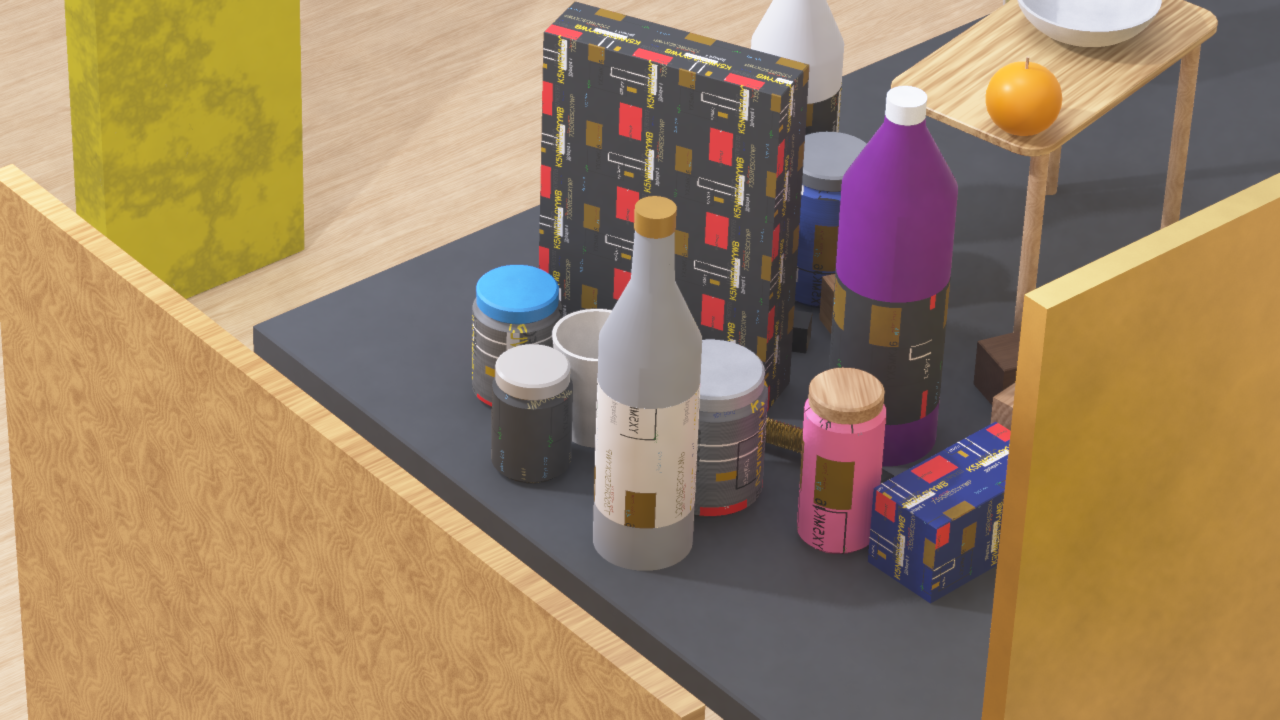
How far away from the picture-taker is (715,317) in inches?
128.68

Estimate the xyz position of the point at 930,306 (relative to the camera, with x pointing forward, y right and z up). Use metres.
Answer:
(3.178, 0.221, 0.041)

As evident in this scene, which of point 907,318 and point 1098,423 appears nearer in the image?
point 1098,423

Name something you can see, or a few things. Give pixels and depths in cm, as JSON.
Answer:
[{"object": "box", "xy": [683, 149], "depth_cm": 319.6}, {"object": "jar", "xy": [532, 414], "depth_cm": 317.6}]

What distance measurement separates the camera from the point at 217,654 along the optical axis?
10.260 ft

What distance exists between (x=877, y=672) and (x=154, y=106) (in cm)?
173.1

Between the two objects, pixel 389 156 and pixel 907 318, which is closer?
pixel 907 318

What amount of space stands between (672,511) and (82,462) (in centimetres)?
45.9

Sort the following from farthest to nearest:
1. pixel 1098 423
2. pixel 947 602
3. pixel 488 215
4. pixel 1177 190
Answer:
1. pixel 488 215
2. pixel 1177 190
3. pixel 947 602
4. pixel 1098 423

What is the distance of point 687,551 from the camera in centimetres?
315.2

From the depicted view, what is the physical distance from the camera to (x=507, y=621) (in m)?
2.771

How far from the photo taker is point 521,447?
3195 millimetres

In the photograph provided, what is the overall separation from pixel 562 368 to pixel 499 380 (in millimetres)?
49

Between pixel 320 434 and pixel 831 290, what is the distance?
63.4 centimetres

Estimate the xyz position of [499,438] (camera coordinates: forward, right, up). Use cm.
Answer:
(320.4, -10.8, -6.0)

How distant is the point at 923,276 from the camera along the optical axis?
10.355 ft

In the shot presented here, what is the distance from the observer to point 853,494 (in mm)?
3122

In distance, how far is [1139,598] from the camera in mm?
2792
